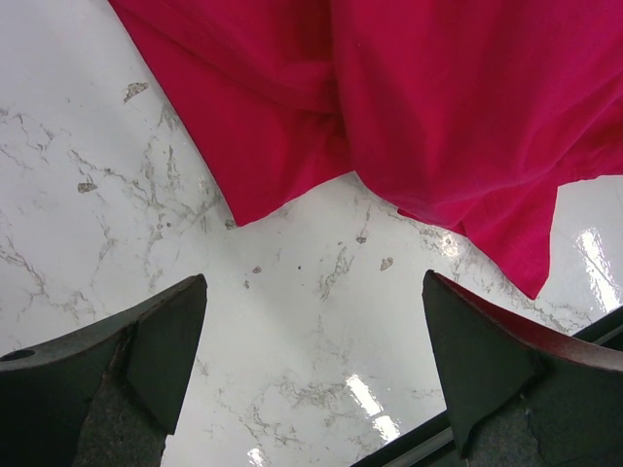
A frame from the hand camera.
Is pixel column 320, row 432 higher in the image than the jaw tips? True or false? False
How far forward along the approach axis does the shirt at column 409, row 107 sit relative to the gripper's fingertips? 7.3 cm
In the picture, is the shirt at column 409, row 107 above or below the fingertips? Above
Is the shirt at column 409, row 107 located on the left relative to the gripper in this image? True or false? False
